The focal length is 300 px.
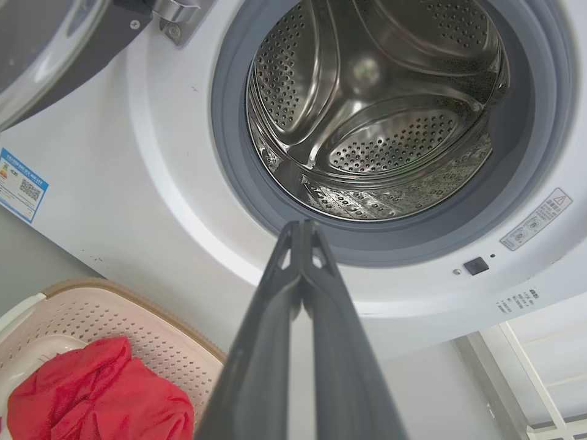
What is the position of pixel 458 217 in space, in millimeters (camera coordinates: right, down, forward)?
(196, -2, 349)

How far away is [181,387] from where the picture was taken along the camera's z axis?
47.0cm

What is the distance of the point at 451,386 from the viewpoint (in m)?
1.223

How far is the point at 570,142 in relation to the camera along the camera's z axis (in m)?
0.261

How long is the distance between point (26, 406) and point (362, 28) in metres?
0.744

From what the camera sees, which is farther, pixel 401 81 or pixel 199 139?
pixel 401 81

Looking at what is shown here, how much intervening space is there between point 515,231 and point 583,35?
0.651 ft

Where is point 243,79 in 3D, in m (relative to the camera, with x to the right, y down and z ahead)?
(-0.049, -0.137, 0.291)

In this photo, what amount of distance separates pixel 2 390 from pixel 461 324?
1.913ft

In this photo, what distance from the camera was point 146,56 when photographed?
293 mm

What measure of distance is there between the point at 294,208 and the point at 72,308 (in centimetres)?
31.1

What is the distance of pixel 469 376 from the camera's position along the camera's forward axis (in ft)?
4.627

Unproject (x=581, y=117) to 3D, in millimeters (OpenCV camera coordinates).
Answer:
(257, -92, 247)

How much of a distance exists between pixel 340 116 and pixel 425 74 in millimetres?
193

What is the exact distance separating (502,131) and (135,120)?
394 millimetres

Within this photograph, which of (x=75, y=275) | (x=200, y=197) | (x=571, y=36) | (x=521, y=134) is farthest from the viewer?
(x=75, y=275)

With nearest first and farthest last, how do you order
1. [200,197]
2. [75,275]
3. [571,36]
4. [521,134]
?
1. [571,36]
2. [521,134]
3. [200,197]
4. [75,275]

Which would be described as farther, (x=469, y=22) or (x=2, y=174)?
(x=469, y=22)

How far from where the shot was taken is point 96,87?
30.2 centimetres

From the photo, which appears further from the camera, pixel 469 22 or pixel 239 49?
pixel 469 22

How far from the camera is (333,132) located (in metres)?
0.700

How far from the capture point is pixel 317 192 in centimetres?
72.1

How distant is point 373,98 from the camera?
638 millimetres
